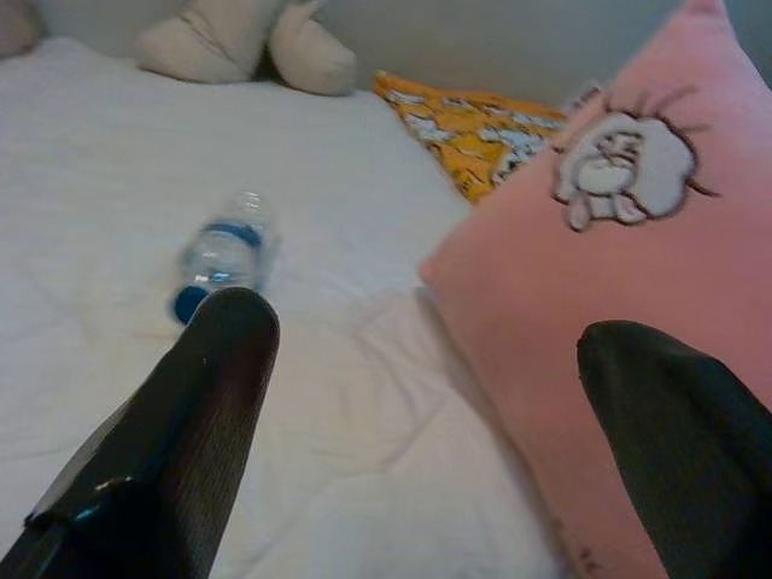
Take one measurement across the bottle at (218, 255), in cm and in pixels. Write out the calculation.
True span ≈ 6.7 cm
Edges: (195, 235), (257, 289)
Span in the image = √((257 − 195)² + (289 − 235)²) = 82 px
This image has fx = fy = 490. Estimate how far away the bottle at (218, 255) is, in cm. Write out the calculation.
Distance = focal length × true span / span in the image = 490 × 6.7 / 82 = 40.0 cm
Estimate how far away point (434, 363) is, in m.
0.396
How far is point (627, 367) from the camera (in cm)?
8.7
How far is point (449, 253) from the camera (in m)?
0.398
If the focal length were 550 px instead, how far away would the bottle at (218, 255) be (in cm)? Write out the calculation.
Distance = focal length × true span / span in the image = 550 × 6.7 / 82 = 44.9 cm
